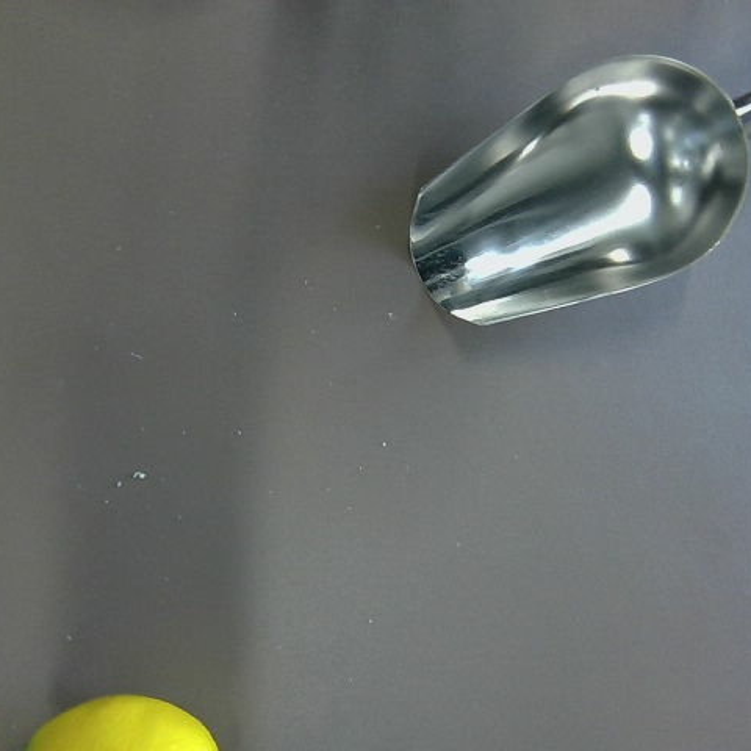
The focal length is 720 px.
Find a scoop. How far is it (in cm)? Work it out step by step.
Position in the image: (612, 183)
Edges: (590, 71), (692, 261)
Size in pixels = √((692 - 590)² + (261 - 71)²) = 216 px
Physical size ≈ 9.5 cm
Distance from the camera = focal length × physical size / size in pixels = 720 × 9.5 / 216 = 31.7 cm
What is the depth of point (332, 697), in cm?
35.4
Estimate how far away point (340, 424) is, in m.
0.351
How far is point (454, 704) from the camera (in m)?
0.356
